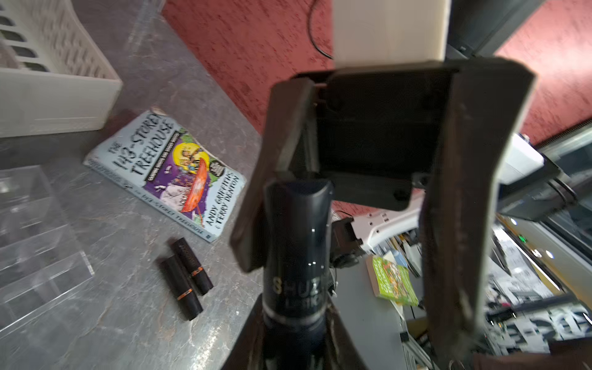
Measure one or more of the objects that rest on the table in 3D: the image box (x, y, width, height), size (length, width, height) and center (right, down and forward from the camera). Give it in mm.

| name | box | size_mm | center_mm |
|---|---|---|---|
| children's paperback book | [84, 111, 161, 130] | [193, 123, 38] | [-190, -13, 340] |

